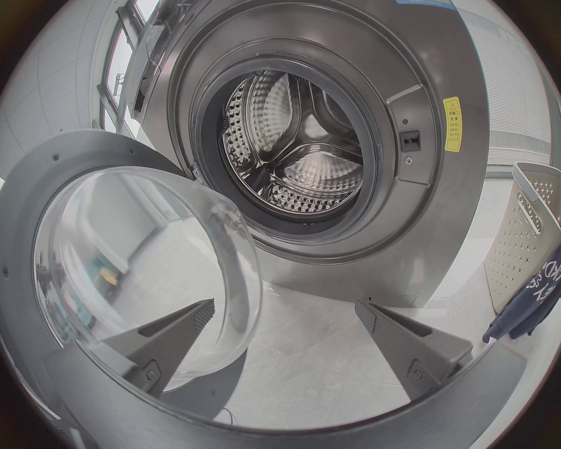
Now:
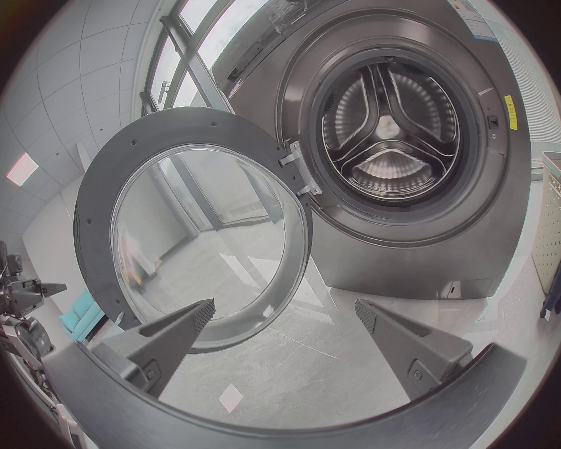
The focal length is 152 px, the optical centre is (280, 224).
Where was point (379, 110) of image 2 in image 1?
[302, 111]
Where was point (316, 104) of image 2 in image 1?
[199, 134]
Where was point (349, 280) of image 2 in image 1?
[278, 279]
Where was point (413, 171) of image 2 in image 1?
[344, 173]
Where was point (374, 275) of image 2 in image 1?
[295, 278]
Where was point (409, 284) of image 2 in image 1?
[328, 288]
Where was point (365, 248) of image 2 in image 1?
[277, 257]
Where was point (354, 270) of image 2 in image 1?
[278, 272]
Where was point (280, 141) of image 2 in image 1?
[186, 165]
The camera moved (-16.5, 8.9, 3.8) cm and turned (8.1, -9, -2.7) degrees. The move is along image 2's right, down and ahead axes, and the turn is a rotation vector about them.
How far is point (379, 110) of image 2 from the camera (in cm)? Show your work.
Match in image 1: (302, 111)
Lens distortion: too large to triangulate
Depth ≈ 34.9 cm
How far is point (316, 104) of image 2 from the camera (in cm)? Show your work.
Match in image 1: (199, 134)
Lens distortion: too large to triangulate
Depth ≈ 23.0 cm
